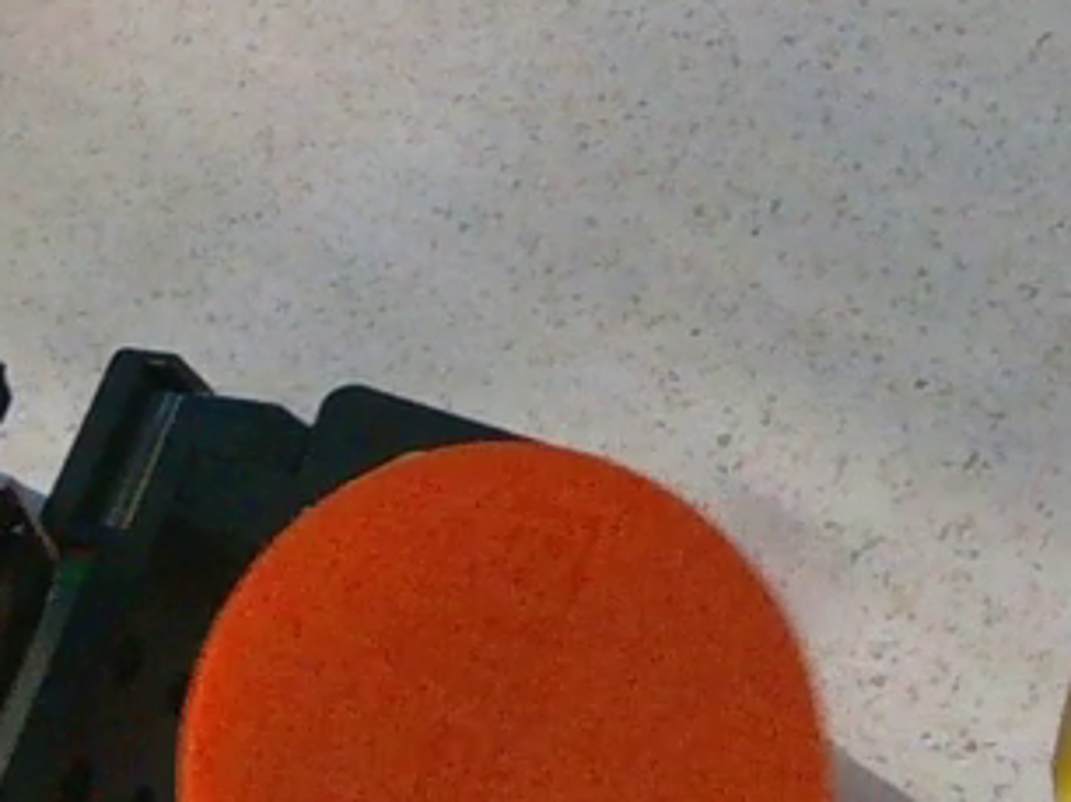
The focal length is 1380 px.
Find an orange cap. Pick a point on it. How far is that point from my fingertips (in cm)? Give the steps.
Where the fingertips would meet: at (452, 723), depth ~ 9.3 cm
Orange cap: at (502, 744), depth ~ 9.8 cm
Ahead = object depth - fingertip depth = 9.8 - 9.3 = 0.5 cm
Right of the fingertips ~ 0.4 cm
Down from the fingertips ~ 0.3 cm
Distance = sqrt(ahead**2 + right**2 + down**2) = sqrt(0.5**2 + 0.4**2 + 0.3**2) = 0.7 cm
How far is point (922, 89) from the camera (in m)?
0.465
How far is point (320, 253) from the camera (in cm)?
54.4
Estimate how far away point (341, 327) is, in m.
0.524
